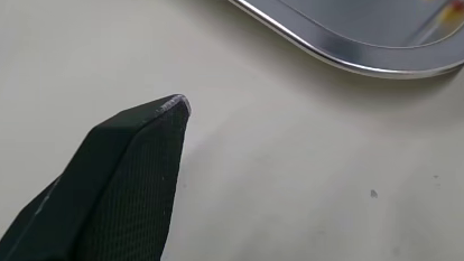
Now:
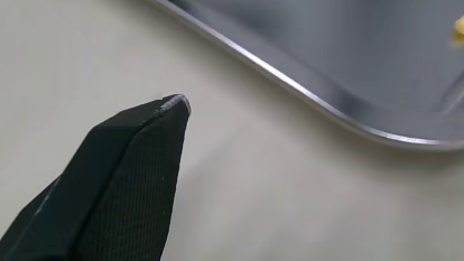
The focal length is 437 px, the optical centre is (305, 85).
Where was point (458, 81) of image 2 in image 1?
[424, 28]
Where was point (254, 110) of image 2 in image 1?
[234, 45]
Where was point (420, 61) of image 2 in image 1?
[390, 9]
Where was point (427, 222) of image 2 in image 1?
[386, 144]
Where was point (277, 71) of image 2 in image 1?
[255, 6]
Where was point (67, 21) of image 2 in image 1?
out of view
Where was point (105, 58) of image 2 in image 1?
out of view
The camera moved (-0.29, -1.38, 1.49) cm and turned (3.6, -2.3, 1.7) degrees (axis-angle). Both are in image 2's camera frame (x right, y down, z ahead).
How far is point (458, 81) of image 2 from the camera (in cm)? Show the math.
Match in image 1: (424, 28)
Lens distortion: small
With the camera's turn undone = (424, 28) rotated by (-3.6, 2.3, -1.7) degrees = (441, 51)
Parallax in y = 51 - 81 = -30 px
Pixels from centre = 51 - 85 = -34 px
Depth = (focal length * move down - pixels from centre * move ahead) / parallax = (437 * (-1.38) - (-34) * 1.49) / (-30) = (-603.06 - (-50.66)) / (-30) = -552.4 / (-30) = 18.4 cm
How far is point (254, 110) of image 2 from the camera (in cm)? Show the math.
Match in image 1: (234, 45)
Lens distortion: small
With the camera's turn undone = (234, 45) rotated by (-3.6, 2.3, -1.7) degrees = (251, 75)
Parallax in y = 75 - 110 = -35 px
Pixels from centre = 75 - 85 = -10 px
Depth = (focal length * move down - pixels from centre * move ahead) / parallax = (437 * (-1.38) - (-10) * 1.49) / (-35) = (-603.06 - (-14.9)) / (-35) = -588.16 / (-35) = 16.8 cm
